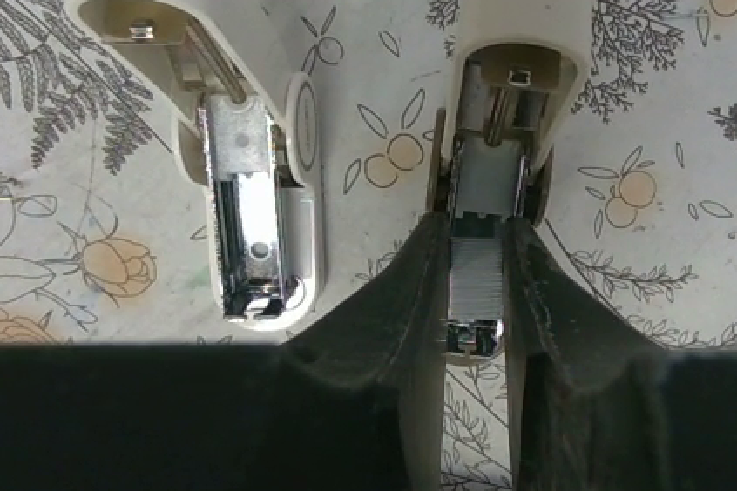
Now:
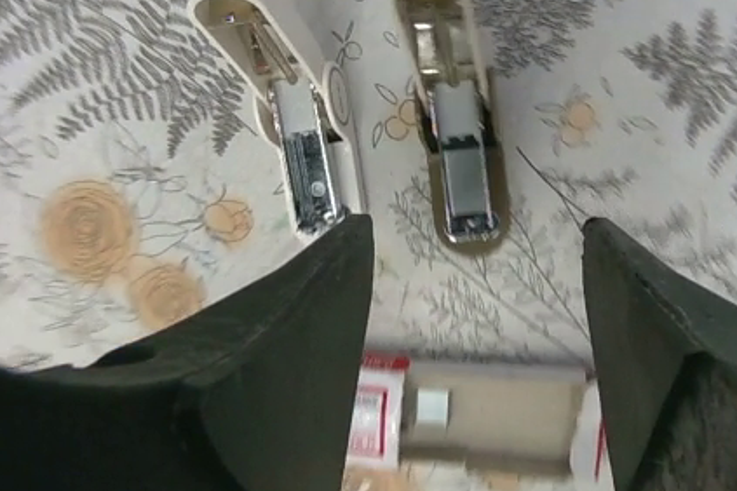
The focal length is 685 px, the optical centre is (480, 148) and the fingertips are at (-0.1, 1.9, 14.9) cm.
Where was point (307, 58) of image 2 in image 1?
[265, 77]
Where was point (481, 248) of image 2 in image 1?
[482, 357]
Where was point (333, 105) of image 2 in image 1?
[298, 143]
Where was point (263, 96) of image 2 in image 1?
[190, 119]
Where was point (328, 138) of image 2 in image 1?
[282, 180]
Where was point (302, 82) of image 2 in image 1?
[252, 103]
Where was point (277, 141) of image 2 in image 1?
[204, 180]
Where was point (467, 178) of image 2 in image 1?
[482, 271]
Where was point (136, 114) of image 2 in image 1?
out of view
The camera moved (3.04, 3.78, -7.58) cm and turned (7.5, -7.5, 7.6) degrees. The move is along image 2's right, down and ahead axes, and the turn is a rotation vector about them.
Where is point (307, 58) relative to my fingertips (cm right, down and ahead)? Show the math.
In image 1: (265, 77)
Lens distortion: small
With the camera's turn undone = (265, 77) rotated by (-7.5, 7.5, -7.6) degrees = (359, 190)
Disparity in y = 190 − 58 = 132 px
Pixels from centre = 190 − 148 = 42 px
Depth = (focal length × move down − pixels from centre × move ahead) / disparity = (685 × 3.78 − 42 × (-7.58)) / 132 = (2589.3 − (-318.36)) / 132 = 2907.66 / 132 = 22.0 cm
Right of the camera = (x − centre x) × depth / focal length = (307 − 480) × 22.0 / 685 = -5.6 cm
Down from the camera = (y − centre y) × depth / focal length = (58 − 148) × 22.0 / 685 = -2.9 cm
Offset = (right, down, depth) − fingertips = (-5.6, -2.9, 22.0) − (-0.1, 1.9, 14.9) = (-5.5, -4.8, 7.1) cm
Between the fingers? no
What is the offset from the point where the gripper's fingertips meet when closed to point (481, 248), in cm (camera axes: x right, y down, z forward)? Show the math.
In image 1: (482, 357)
Lens distortion: small
With the camera's turn undone = (482, 357) rotated by (-7.5, 7.5, -7.6) degrees = (610, 454)
Disparity in y = 454 − 248 = 206 px
Pixels from centre = 454 − 148 = 306 px
Depth = (focal length × move down − pixels from centre × move ahead) / disparity = (685 × 3.78 − 306 × (-7.58)) / 206 = (2589.3 − (-2319.48)) / 206 = 4908.78 / 206 = 23.8 cm
Right of the camera = (x − centre x) × depth / focal length = (481 − 480) × 23.8 / 685 = 0.0 cm
Down from the camera = (y − centre y) × depth / focal length = (248 − 148) × 23.8 / 685 = 3.5 cm
Offset = (right, down, depth) − fingertips = (0.0, 3.5, 23.8) − (-0.1, 1.9, 14.9) = (0.1, 1.6, 8.9) cm
Between the fingers? no
